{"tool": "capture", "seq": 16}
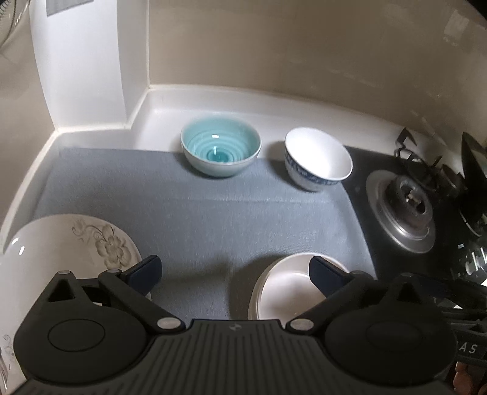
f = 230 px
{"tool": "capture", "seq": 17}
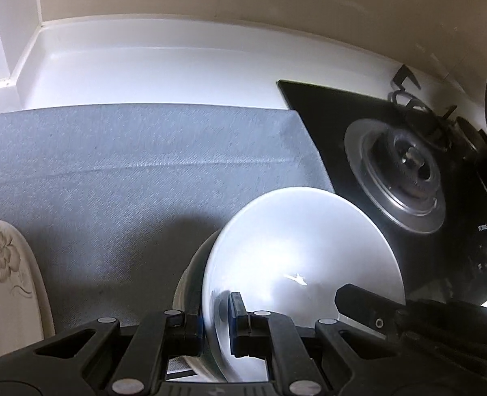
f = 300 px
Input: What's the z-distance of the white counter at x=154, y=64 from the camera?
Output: about 15.5 inches
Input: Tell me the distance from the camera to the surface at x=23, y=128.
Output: about 10.6 inches
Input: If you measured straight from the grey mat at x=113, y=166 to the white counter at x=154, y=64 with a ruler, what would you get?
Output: about 7.8 inches
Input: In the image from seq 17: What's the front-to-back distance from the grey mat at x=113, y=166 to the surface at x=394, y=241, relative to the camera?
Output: about 2.3 inches
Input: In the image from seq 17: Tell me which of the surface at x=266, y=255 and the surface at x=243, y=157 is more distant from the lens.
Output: the surface at x=243, y=157
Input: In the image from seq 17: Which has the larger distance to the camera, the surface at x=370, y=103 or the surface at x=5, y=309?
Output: the surface at x=370, y=103
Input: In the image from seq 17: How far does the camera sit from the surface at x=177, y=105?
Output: about 13.8 inches
